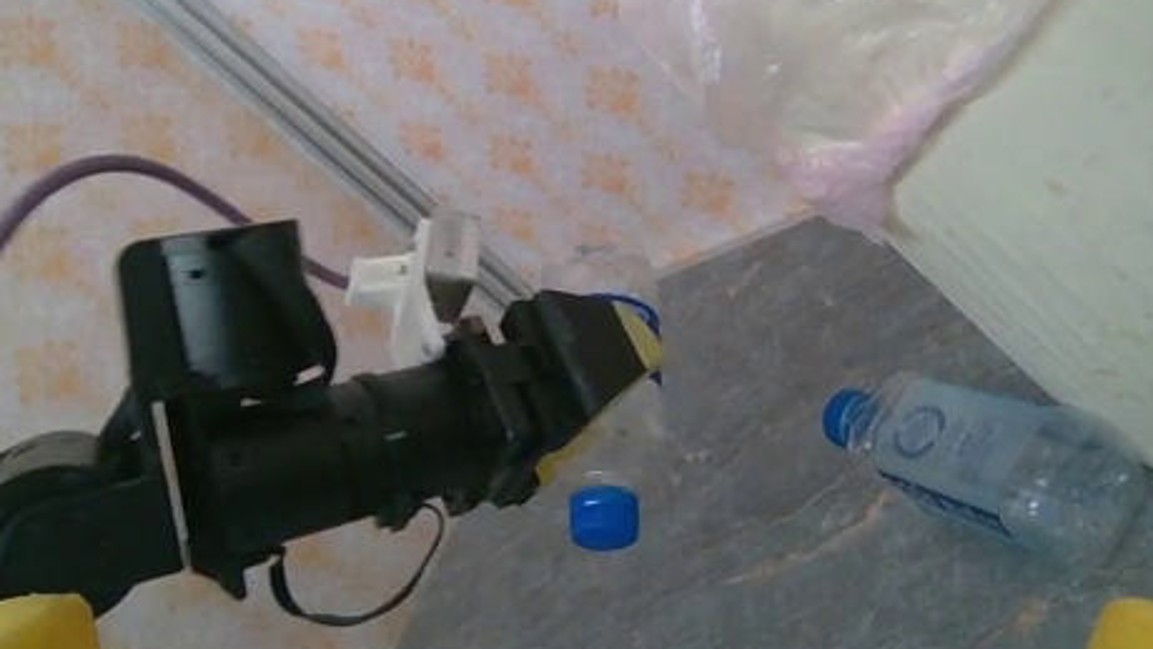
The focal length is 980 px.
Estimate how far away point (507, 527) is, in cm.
79.4
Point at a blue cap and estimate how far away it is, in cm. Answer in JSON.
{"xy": [600, 509], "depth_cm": 42.1}
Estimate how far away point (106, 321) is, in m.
0.796
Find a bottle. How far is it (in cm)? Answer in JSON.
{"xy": [1036, 474], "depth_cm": 39.5}
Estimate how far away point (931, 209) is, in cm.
32.6
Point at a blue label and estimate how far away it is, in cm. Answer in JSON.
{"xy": [928, 499], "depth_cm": 45.1}
